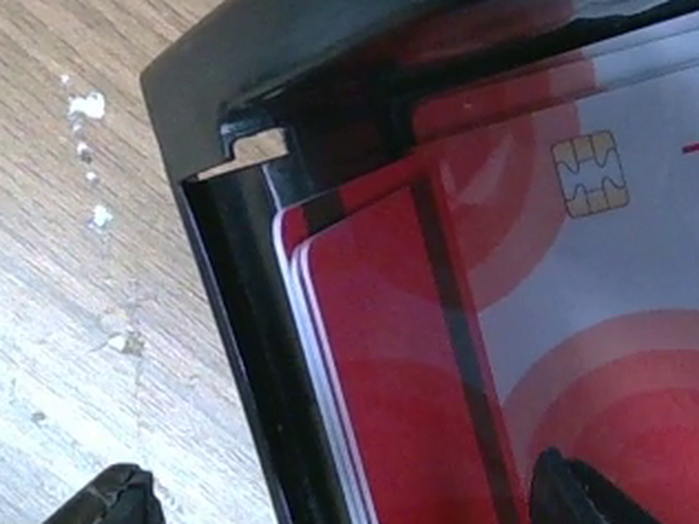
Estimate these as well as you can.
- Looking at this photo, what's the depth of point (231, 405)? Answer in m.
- Maybe 0.146 m.
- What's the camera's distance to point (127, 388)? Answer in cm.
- Approximately 14.9 cm.
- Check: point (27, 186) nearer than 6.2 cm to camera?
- Nope.
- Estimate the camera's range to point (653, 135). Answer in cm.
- 11.8 cm or so.
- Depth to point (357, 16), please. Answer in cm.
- Point (357, 16) sits about 6.0 cm away.
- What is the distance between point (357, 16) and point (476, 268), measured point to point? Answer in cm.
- About 7.1 cm apart.
